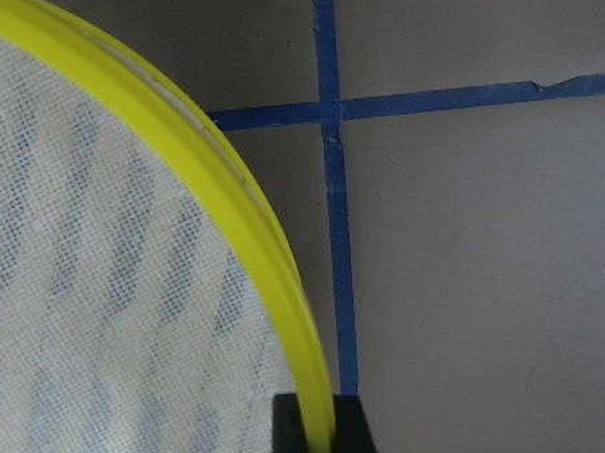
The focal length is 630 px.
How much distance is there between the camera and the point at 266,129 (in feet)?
0.977

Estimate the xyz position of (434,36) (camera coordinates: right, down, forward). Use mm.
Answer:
(63, -90, 299)

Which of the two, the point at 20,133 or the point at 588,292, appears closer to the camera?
the point at 20,133

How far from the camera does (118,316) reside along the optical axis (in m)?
0.160

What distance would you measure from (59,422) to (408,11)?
23.1 cm

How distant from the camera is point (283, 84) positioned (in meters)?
0.294

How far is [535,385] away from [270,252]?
0.927 feet

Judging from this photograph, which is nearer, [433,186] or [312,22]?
[312,22]

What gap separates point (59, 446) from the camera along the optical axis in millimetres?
166

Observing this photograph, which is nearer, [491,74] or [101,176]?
[101,176]

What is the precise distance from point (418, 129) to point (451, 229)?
5.4 centimetres

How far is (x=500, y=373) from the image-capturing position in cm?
34.3

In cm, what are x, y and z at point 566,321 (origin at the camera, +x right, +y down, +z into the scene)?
(14.0, 5.1, 34.1)

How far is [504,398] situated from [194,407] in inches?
9.31

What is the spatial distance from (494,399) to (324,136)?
17.1 centimetres

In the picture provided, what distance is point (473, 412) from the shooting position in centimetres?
34.6

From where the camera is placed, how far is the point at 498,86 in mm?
308

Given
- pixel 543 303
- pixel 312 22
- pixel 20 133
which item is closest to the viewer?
pixel 20 133

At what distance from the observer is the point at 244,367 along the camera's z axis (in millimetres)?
152

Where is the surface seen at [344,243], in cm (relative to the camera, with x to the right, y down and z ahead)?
(2.1, 0.9, 31.6)

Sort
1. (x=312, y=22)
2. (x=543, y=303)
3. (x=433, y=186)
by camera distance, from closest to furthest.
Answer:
(x=312, y=22) → (x=433, y=186) → (x=543, y=303)

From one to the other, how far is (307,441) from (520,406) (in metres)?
0.247

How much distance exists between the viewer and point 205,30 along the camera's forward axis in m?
0.284
